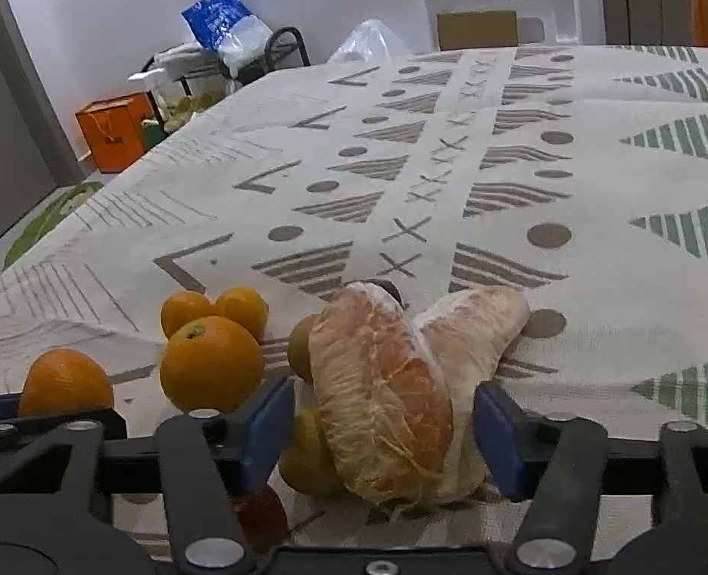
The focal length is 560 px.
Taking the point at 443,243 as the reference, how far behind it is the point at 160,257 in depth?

5.7 cm

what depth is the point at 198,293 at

24.1 cm

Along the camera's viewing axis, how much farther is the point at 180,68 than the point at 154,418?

165.5 cm

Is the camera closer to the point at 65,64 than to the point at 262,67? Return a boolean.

False

